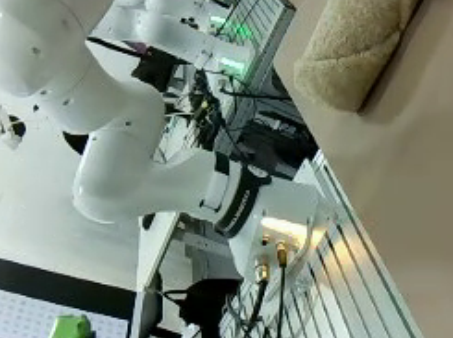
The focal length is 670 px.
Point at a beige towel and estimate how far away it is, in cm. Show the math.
Location: (368, 12)
Opposite edges: (327, 0), (399, 38)
Size in the image = √((399 - 327)² + (38 - 0)²) = 81 px
Actual size ≈ 9.0 cm
Depth = focal length · actual size / size in the image = 670 · 9.0 / 81 = 74.4 cm
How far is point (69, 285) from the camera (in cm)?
142.5
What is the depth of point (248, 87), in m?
2.194
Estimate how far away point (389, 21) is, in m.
0.713
